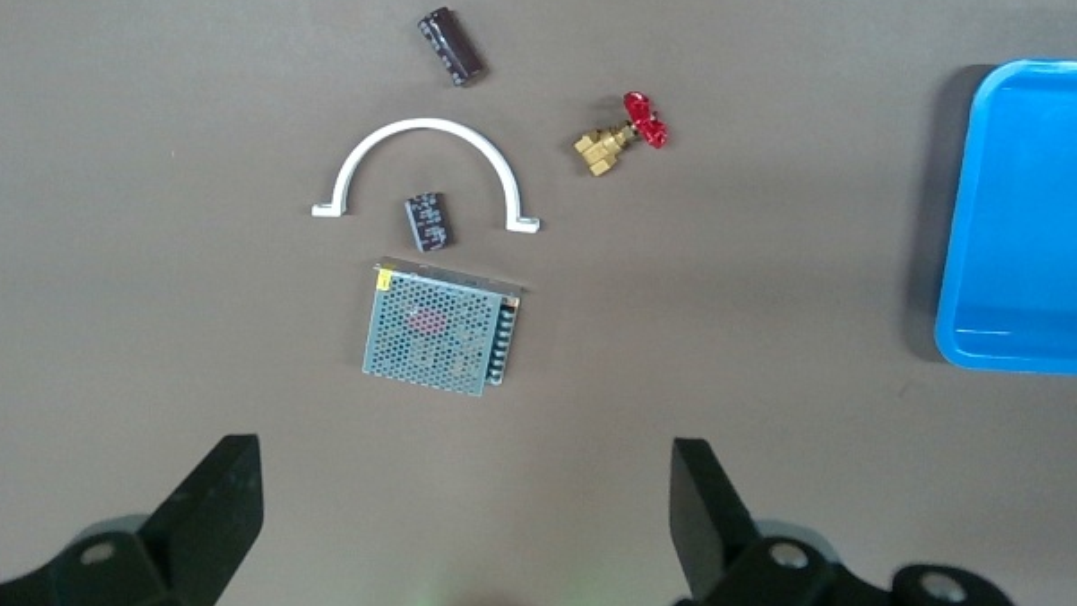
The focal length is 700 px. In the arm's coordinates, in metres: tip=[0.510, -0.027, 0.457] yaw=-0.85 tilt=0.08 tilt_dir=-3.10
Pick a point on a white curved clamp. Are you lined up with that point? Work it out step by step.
White curved clamp: pixel (516, 223)
Where the gripper would land: (523, 206)
Error right in the picture ≈ -0.005 m
Error up in the picture ≈ -0.012 m
Picture right, in the arm's axes = (cos(yaw), sin(yaw)) = (cos(-0.85), sin(-0.85)) = (0.660, -0.751)
Picture up, in the arm's axes = (-sin(yaw), cos(yaw)) = (0.751, 0.660)
Move = error right · picture right + error up · picture up = -0.005 · (0.660, -0.751) + (-0.012) · (0.751, 0.660) = (-0.012, -0.004) m
New position = tip + move = (0.510, -0.027) + (-0.012, -0.004) = (0.498, -0.031) m
Length of the move = √((-0.012)² + (-0.004)²) = 0.013 m
Lined up (within 0.02 m)? 0.013 < 0.02, so yes
